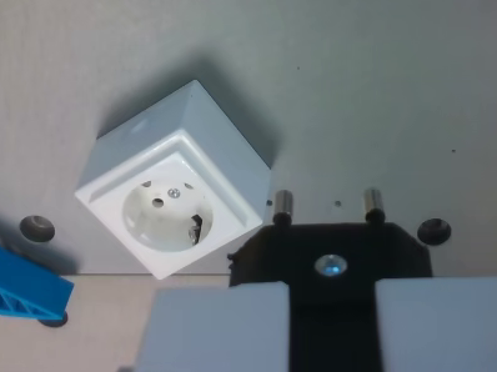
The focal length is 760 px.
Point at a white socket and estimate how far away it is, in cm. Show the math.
Position in the image: (175, 179)
Edges: (115, 235), (240, 134)
Size in pixels = √((240 - 115)² + (235 - 134)²) = 161 px
True size ≈ 7.4 cm
Distance = focal length · true size / size in pixels = 760 · 7.4 / 161 = 34.9 cm
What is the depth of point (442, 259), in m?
0.414
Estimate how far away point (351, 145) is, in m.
0.379
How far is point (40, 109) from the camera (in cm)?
36.7
